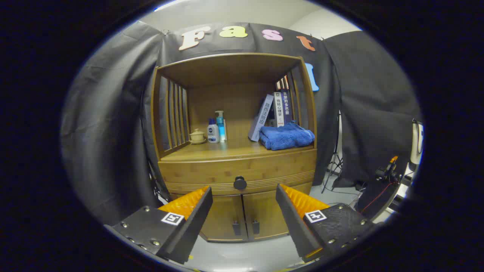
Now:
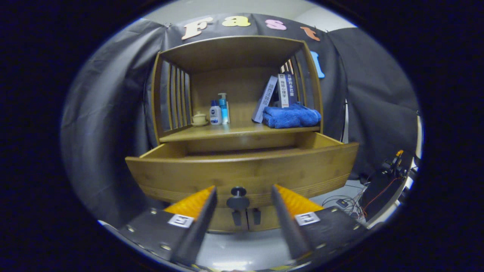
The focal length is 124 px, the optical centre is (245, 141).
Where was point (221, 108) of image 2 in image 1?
[219, 126]
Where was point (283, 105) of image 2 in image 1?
[279, 124]
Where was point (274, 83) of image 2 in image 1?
[270, 102]
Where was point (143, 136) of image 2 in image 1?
[142, 151]
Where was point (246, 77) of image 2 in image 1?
[242, 94]
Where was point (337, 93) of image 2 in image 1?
[331, 105]
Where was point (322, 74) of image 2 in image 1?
[316, 88]
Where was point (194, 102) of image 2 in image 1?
[192, 118]
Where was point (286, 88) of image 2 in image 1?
[281, 107]
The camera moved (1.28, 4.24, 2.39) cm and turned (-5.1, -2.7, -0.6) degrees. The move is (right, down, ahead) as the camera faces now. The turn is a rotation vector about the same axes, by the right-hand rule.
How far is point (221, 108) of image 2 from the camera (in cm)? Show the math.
Match in image 1: (219, 126)
Lens distortion: too large to triangulate
Depth by eye: about 59.5 cm
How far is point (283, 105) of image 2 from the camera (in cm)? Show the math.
Match in image 1: (279, 124)
Lens distortion: too large to triangulate
Depth by eye: about 50.8 cm
